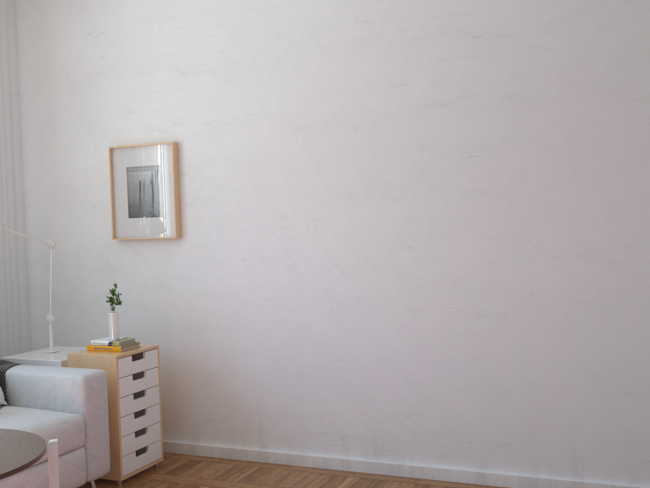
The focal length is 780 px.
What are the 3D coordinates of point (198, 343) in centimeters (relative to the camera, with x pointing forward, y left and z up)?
(426, 69, -55)

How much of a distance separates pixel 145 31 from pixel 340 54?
1183 millimetres

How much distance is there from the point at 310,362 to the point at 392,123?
50.4 inches

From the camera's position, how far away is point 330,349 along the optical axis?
3943mm

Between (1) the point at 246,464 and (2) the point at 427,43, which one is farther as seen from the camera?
(1) the point at 246,464

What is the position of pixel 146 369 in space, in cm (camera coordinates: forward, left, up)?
(398, 91, -64)

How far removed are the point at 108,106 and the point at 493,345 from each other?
2.52 m

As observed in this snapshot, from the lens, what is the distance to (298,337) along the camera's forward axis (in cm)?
401

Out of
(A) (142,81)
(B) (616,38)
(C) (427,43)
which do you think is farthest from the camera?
(A) (142,81)

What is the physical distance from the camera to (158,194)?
14.0 feet

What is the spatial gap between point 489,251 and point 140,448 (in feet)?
6.54

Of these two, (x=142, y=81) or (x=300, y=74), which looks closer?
(x=300, y=74)

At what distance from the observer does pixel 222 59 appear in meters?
4.13

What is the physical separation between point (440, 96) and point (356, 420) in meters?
1.64

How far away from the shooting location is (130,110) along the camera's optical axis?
4382mm

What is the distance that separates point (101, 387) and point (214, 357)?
2.48ft

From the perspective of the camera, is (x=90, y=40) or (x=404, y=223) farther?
(x=90, y=40)

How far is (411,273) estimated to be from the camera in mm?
3757

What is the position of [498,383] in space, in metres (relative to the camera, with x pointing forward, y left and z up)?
(3.61, -0.81, -0.65)

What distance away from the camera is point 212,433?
4.24m

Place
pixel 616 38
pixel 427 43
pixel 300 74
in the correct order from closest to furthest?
pixel 616 38 < pixel 427 43 < pixel 300 74

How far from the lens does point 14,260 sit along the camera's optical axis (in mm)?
4529

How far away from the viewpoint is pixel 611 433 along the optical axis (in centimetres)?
341
